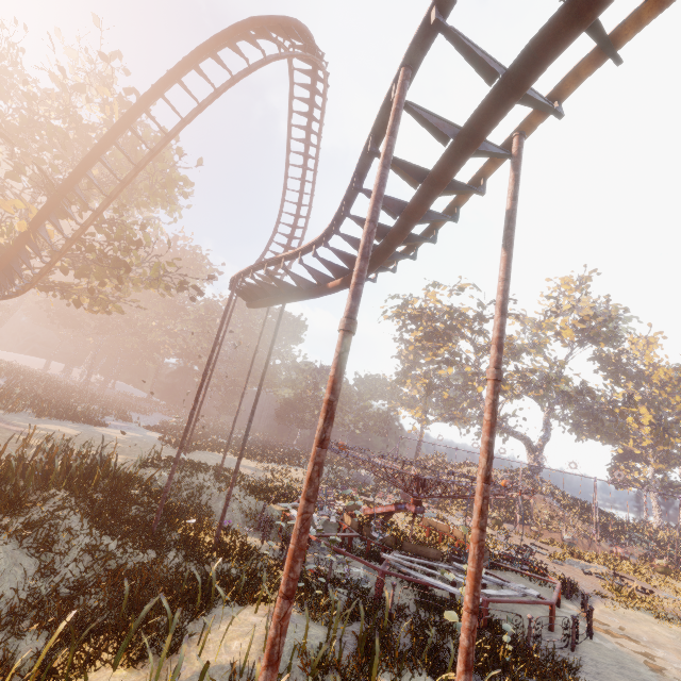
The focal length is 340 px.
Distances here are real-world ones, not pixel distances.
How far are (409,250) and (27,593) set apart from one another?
11609 millimetres

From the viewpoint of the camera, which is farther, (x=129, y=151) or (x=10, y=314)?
(x=10, y=314)

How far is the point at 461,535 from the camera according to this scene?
17.6m

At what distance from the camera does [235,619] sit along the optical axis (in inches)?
313

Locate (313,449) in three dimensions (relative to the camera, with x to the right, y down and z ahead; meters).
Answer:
(-0.27, 1.10, 3.44)

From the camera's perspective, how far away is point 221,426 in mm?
57750

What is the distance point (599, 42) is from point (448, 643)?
12395 millimetres

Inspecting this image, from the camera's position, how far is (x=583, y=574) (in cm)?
2075

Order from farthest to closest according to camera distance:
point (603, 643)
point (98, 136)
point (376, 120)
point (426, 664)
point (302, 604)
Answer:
point (98, 136)
point (603, 643)
point (302, 604)
point (426, 664)
point (376, 120)

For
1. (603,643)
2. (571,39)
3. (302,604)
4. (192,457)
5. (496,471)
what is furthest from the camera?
(496,471)

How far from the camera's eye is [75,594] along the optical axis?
742 centimetres

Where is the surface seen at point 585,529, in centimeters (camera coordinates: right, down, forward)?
(2512, 1934, 3488)

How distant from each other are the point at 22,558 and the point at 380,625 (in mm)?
8706

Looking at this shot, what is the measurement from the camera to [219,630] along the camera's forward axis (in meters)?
7.54

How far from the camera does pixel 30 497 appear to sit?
9.10 meters

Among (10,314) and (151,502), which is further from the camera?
(10,314)

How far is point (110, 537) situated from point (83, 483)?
2027 mm

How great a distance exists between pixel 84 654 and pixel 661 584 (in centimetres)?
3238

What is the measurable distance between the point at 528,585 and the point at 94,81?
35.3 m

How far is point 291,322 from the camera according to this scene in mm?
73000

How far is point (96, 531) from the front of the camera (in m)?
9.30

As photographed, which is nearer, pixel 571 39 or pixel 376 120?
pixel 571 39

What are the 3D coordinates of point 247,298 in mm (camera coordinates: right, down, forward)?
(-4008, -1809, 14656)
